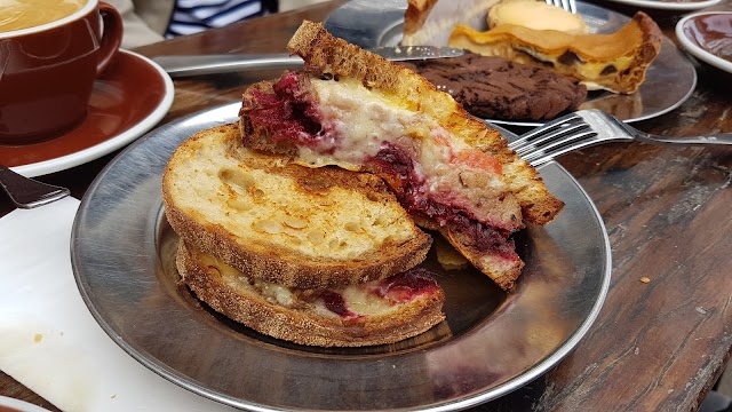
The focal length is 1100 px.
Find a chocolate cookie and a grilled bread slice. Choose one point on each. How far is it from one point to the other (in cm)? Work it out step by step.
Chocolate cookie: pixel (501, 86), depth ≈ 55.5 cm
Grilled bread slice: pixel (400, 145), depth ≈ 46.9 cm
Difference across the image ≈ 6.4 cm
Depth difference = 55.5 - 46.9 = 8.6 cm
Distance = √(difference across the image² + depth difference²) = √(6.4² + 8.6²) = 10.7 cm
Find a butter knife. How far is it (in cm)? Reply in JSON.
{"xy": [283, 60], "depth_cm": 59.9}
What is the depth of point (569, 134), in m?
0.51
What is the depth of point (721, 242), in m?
0.48
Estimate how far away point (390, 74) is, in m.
0.47
